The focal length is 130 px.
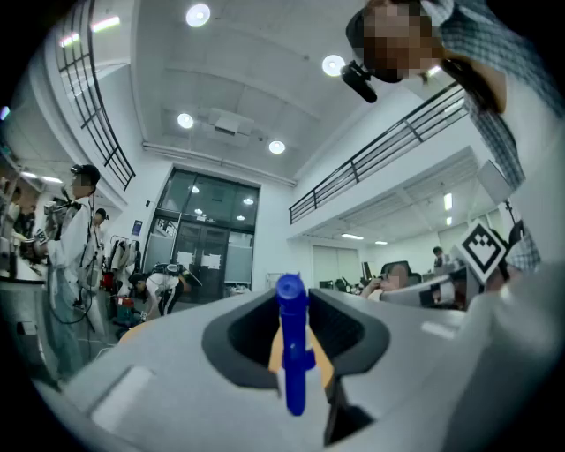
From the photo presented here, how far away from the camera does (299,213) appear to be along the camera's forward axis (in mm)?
3827

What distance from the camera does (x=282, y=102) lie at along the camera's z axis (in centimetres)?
259.8

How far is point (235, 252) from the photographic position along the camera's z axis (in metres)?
3.419

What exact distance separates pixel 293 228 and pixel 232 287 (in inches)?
90.67

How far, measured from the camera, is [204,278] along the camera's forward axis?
2.819 m

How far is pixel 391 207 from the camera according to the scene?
2246mm

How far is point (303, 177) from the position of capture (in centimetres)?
413.5

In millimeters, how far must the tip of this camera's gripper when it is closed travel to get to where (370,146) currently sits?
2953

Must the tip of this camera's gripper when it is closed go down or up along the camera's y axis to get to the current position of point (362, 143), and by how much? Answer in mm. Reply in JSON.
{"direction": "up", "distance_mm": 1743}

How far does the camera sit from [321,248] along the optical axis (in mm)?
4427

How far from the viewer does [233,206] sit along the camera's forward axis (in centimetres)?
373.0

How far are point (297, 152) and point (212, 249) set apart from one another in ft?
12.520

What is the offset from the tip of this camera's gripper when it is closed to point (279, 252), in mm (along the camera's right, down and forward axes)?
(-160, 735, 3594)

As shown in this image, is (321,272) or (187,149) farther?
(321,272)

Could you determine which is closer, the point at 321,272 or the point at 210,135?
the point at 210,135

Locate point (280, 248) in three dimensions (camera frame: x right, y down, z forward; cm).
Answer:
(-12.8, 69.5, 374.6)

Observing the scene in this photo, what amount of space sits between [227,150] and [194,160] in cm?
100.0

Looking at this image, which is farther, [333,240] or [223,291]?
[333,240]

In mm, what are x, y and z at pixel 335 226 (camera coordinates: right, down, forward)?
(1354, 59, 3394)

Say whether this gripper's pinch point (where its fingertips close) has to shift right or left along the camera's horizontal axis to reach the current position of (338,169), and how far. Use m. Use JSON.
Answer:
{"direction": "right", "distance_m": 1.185}

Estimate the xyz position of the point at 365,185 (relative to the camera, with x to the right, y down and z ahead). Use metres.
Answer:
(1.395, -0.669, 2.067)

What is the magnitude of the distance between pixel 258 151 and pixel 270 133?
2.275 feet

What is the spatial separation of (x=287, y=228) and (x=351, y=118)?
3.403m

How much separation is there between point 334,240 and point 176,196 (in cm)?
530.1

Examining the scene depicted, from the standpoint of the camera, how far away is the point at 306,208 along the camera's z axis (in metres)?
3.566
